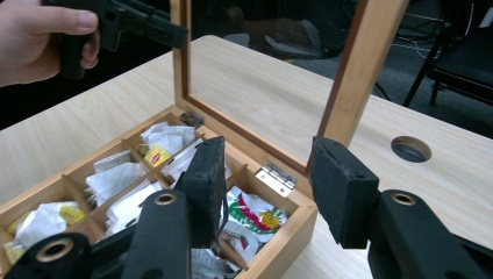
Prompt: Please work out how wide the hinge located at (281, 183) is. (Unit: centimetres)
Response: 1.8 cm.

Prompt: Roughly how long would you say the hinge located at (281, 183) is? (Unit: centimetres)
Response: 3.7 cm.

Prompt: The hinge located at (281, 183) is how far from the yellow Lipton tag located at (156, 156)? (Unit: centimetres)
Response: 15.0 cm.

